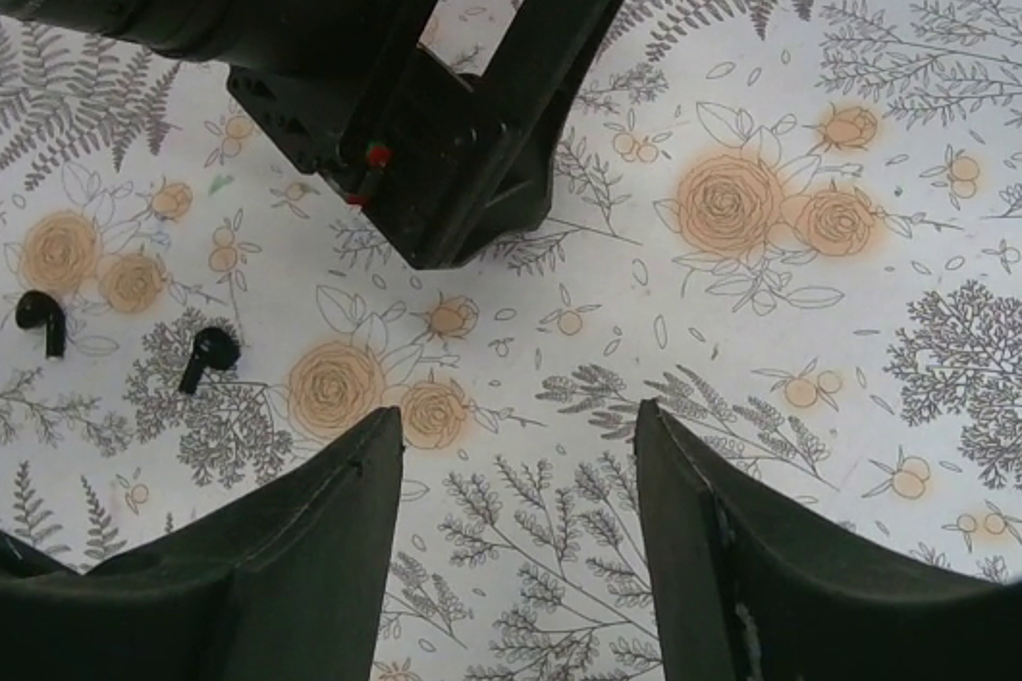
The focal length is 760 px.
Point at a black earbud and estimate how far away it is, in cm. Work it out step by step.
Position in the image: (37, 311)
Edges: (21, 298), (65, 342)
Span in the image = √((65 - 21)² + (342 - 298)²) = 62 px
Physical span ≈ 2.5 cm
Depth = focal length × physical span / span in the image = 760 × 2.5 / 62 = 30.6 cm
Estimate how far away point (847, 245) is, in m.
0.28
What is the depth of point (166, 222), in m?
0.33
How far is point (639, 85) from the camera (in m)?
0.31
